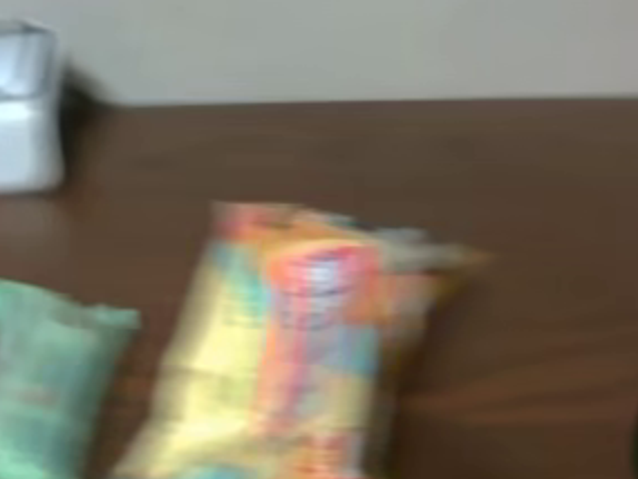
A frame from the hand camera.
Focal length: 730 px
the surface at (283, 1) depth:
542 mm
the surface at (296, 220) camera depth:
321 mm
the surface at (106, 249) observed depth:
426 mm
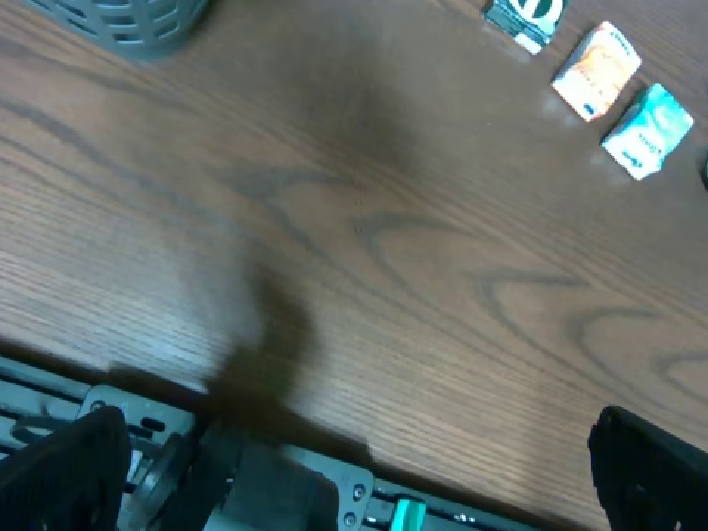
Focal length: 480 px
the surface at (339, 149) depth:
381 mm
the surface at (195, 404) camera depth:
334 mm
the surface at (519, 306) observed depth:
410 mm
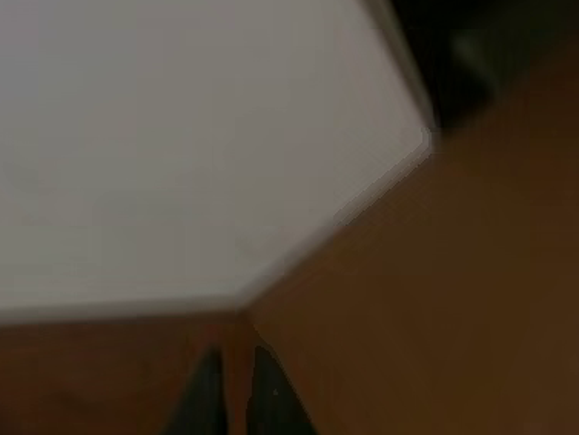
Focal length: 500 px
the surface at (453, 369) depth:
525 mm
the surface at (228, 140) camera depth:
377 mm
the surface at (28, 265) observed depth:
336 mm
